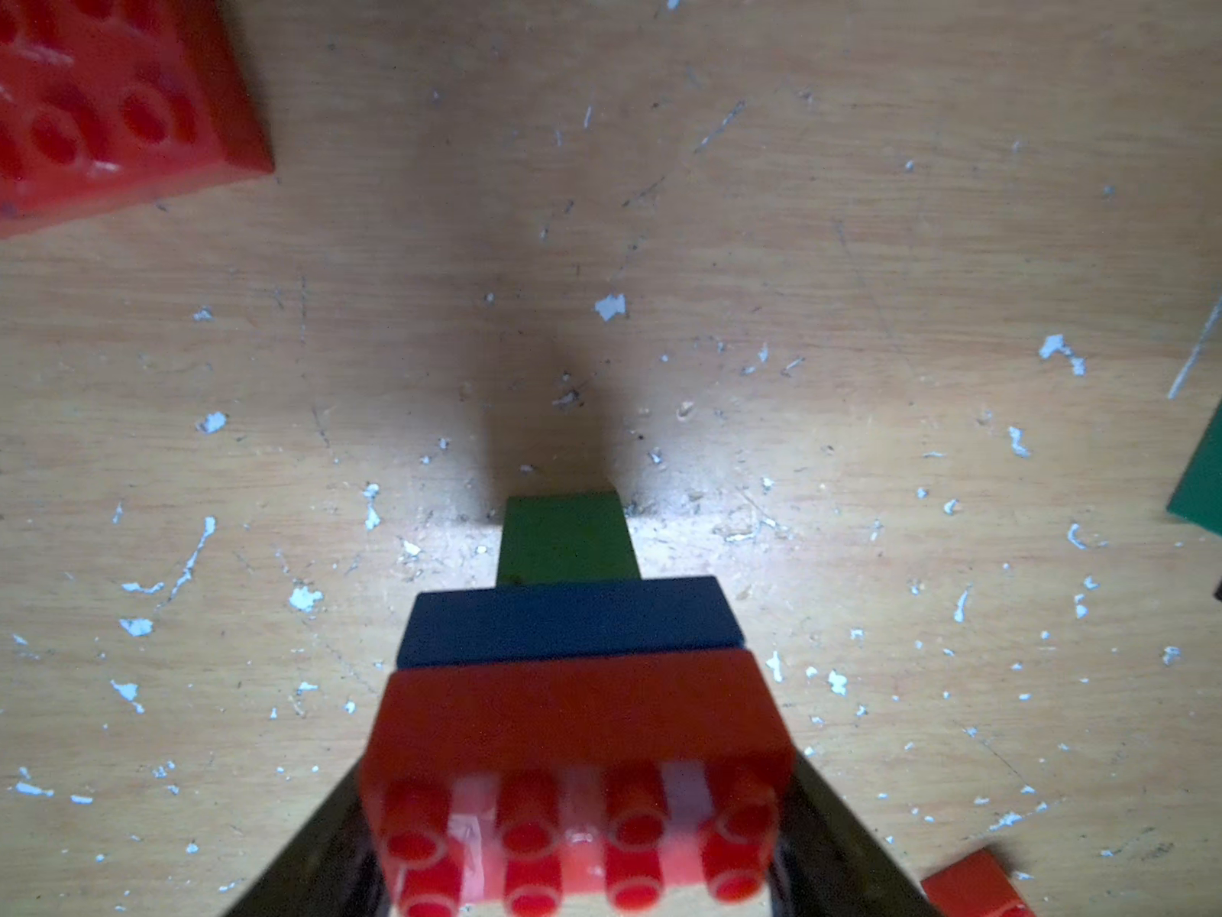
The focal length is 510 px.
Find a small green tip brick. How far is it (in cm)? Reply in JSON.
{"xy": [564, 536], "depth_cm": 12.2}
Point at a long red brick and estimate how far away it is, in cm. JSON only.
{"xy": [580, 715], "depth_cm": 7.3}
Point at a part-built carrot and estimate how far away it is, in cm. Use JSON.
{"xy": [573, 635], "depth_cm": 8.5}
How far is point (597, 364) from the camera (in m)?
0.126
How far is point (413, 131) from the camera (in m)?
0.105
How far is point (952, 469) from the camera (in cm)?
14.5
